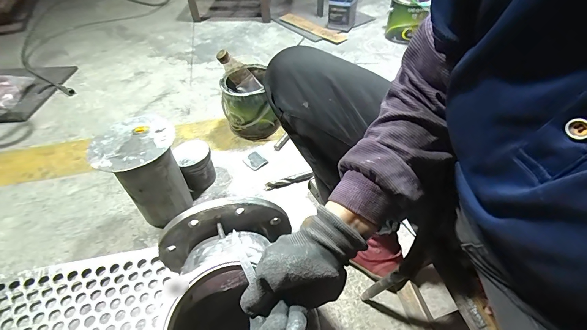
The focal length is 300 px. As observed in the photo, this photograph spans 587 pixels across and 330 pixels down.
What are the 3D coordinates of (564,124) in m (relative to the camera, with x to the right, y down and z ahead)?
(0.146, -0.022, 0.161)

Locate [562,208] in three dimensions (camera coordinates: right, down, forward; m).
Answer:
(0.140, 0.023, 0.156)

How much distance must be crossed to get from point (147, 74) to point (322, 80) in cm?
93.7

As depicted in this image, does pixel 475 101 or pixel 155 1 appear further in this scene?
pixel 155 1

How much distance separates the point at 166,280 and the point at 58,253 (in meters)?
0.26

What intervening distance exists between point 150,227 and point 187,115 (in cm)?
41.4

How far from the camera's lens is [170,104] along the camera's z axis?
996mm

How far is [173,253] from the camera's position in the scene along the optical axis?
478mm

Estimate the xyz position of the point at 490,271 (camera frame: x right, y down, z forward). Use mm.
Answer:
(203, 109, 309)

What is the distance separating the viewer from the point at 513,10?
6.32 inches

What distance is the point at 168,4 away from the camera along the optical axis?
1516mm

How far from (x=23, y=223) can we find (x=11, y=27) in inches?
38.68

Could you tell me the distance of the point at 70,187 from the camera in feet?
2.50

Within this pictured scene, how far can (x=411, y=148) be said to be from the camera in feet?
0.99

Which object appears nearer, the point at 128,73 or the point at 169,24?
the point at 128,73

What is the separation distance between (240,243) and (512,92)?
14.11 inches

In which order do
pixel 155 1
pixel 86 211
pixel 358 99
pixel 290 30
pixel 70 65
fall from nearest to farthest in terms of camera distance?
pixel 358 99 < pixel 86 211 < pixel 70 65 < pixel 290 30 < pixel 155 1

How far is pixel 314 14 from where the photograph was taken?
4.752ft

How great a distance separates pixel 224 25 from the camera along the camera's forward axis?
4.567 feet

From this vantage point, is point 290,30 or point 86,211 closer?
point 86,211

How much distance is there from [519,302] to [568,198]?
7.36 inches

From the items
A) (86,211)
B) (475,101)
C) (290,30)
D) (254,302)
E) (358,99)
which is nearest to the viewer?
(475,101)

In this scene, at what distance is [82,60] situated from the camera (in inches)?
45.48
